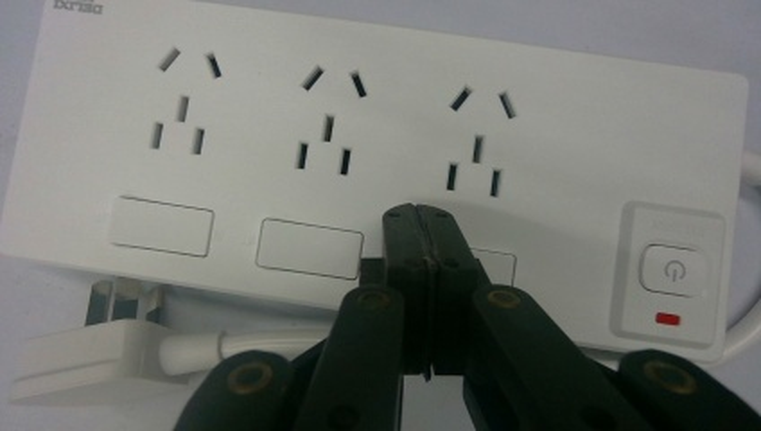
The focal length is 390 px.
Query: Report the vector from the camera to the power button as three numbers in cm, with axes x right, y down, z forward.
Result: (8.3, 1.4, 10.8)
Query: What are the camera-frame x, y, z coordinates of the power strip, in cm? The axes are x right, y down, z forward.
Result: (-4.3, -2.6, 11.6)
